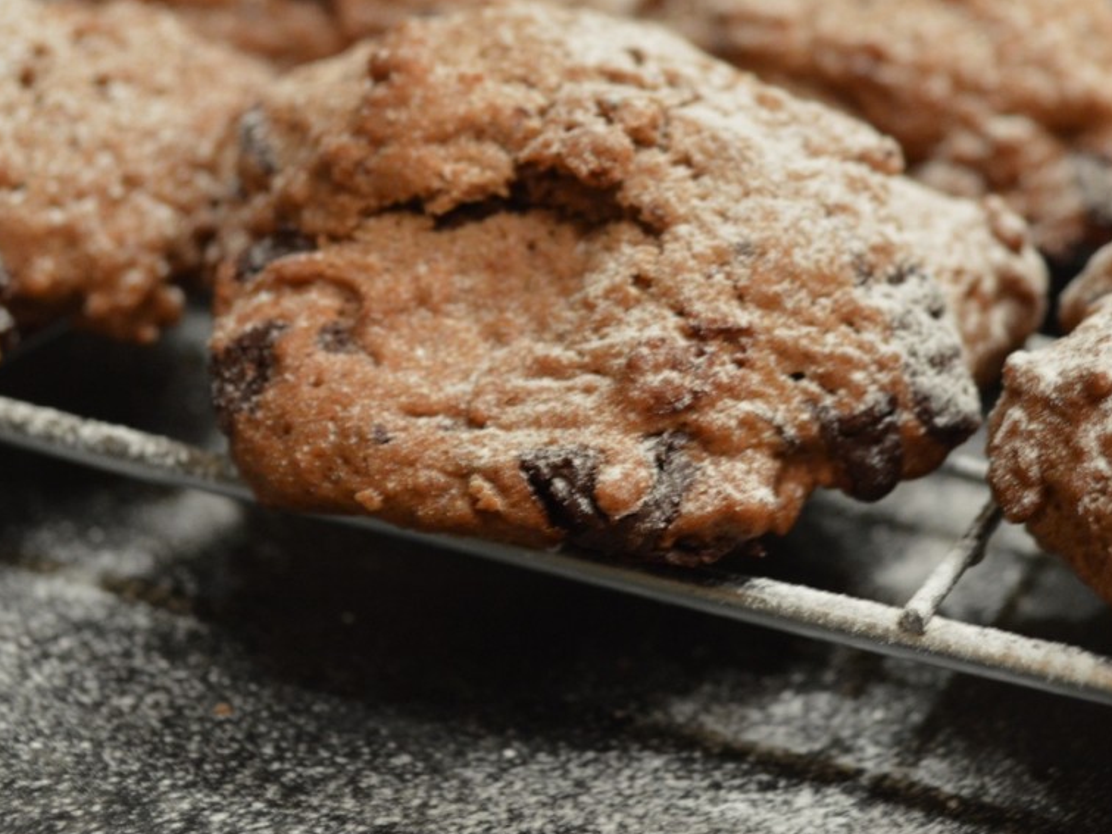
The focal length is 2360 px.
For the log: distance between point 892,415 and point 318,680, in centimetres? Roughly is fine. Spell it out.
five centimetres
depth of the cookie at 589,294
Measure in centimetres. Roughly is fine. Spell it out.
nineteen centimetres
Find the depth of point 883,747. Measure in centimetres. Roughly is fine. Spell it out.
nineteen centimetres
